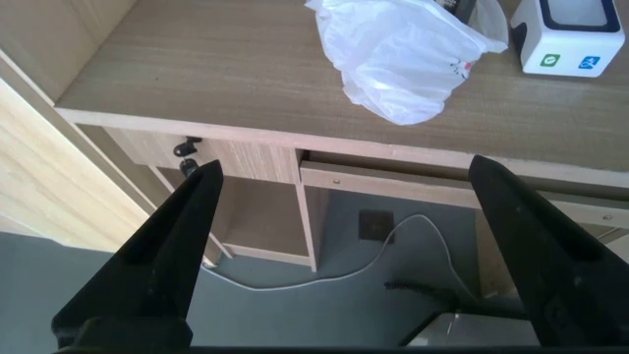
- Which is the more distant of the point at (245, 211) and the point at (528, 245)?
A: the point at (245, 211)
B: the point at (528, 245)
- A
- Which is the more distant of the point at (354, 90) and the point at (218, 308)?
A: the point at (354, 90)
B: the point at (218, 308)
- B
- Which is the more distant of the point at (464, 243) and the point at (403, 28)?
A: the point at (464, 243)
B: the point at (403, 28)
- A
- The point at (545, 42) — depth?
A: 17.9 cm
B: 38.2 cm
C: 81.2 cm
- B
